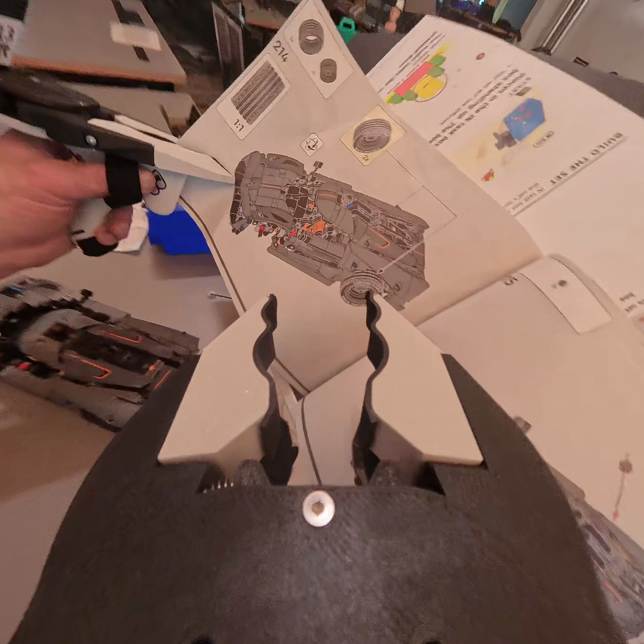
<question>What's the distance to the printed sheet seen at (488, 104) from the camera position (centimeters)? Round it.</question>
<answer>Depth: 21 cm.</answer>
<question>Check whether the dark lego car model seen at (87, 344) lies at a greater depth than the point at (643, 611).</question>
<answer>yes</answer>
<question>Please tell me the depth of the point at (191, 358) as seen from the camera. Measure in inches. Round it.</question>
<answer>4 in, roughly.</answer>
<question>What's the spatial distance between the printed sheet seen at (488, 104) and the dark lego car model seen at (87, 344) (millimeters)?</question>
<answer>Close to 448 mm.</answer>
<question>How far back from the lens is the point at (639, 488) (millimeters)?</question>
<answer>The point at (639, 488) sits about 129 mm away.</answer>
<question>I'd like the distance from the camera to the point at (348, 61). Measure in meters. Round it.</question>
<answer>That's 0.22 m.</answer>
